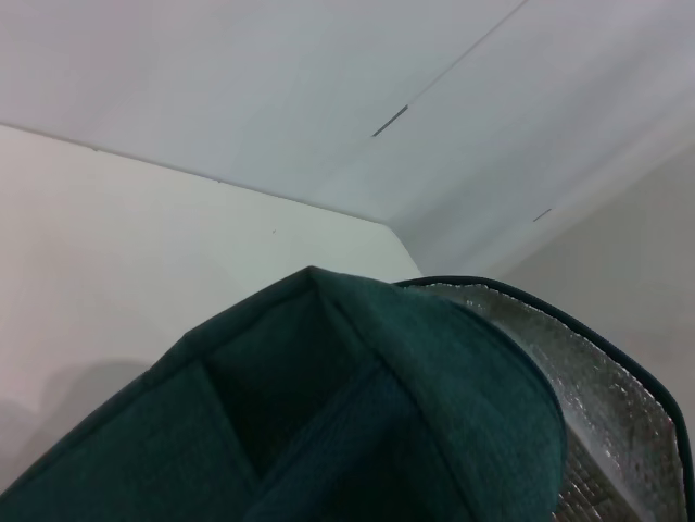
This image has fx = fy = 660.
Prompt: Given the surface at column 533, row 49 and the surface at column 16, row 190, return the one farther from the camera.
[A] the surface at column 533, row 49
[B] the surface at column 16, row 190
Response: A

Prompt: How far off is the surface at column 178, row 52 from whoever took this picture?
[A] 0.230 metres
[B] 0.412 metres
[C] 0.740 metres
Response: B

Prompt: Given the surface at column 55, row 109 and the surface at column 232, row 301, return the one farther from the camera.
[A] the surface at column 232, row 301
[B] the surface at column 55, row 109
Response: A

Prompt: How far does the surface at column 328, row 64 lie from the point of view of this shot?
[A] 0.270 metres
[B] 0.503 metres
[C] 0.145 metres
[D] 0.938 metres
Response: B

Prompt: Guess how far the surface at column 419, row 19 is from the lens.
[A] 0.347 metres
[B] 0.512 metres
[C] 0.756 metres
Response: B

